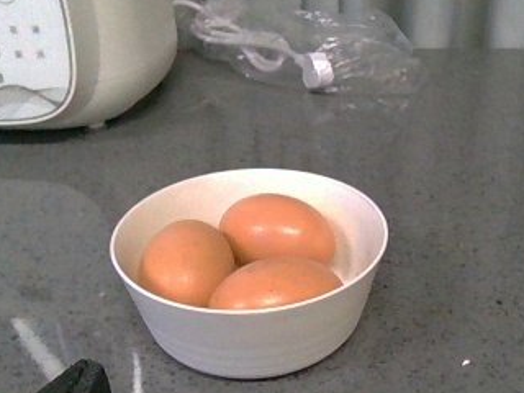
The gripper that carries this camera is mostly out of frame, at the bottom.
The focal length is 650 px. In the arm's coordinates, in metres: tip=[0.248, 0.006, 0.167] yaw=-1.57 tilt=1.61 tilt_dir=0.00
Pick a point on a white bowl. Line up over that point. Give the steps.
White bowl: pixel (259, 343)
Where the gripper would land: below the image
Offset right in the image: about -0.029 m
Offset up in the image: about 0.118 m
Image right, in the arm's axes = (cos(yaw), sin(yaw)) = (cos(-1.57), sin(-1.57)) = (0.001, -1.000)
Image up, in the arm's axes = (-sin(yaw), cos(yaw)) = (1.000, 0.001)
Move = offset right * image right + offset up * image up = -0.029 * (0.001, -1.000) + 0.118 * (1.000, 0.001) = (0.118, 0.029) m
Goal = tip + move = (0.248, 0.006) + (0.118, 0.029) = (0.366, 0.035) m
Length of the move = sqrt(0.118^2 + 0.029^2) = 0.122 m
Lined up already (within 0.02 m)? 0.122 >= 0.02, so no
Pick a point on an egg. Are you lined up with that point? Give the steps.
Egg: pixel (266, 225)
Where the gripper would land: below the image
Offset right in the image: about -0.030 m
Offset up in the image: about 0.189 m
Image right, in the arm's axes = (cos(yaw), sin(yaw)) = (cos(-1.57), sin(-1.57)) = (0.001, -1.000)
Image up, in the arm's axes = (-sin(yaw), cos(yaw)) = (1.000, 0.001)
Move = offset right * image right + offset up * image up = -0.030 * (0.001, -1.000) + 0.189 * (1.000, 0.001) = (0.189, 0.030) m
Goal = tip + move = (0.248, 0.006) + (0.189, 0.030) = (0.437, 0.036) m
Length of the move = sqrt(0.189^2 + 0.030^2) = 0.191 m
Lined up (within 0.02 m)? 0.191 >= 0.02, so no
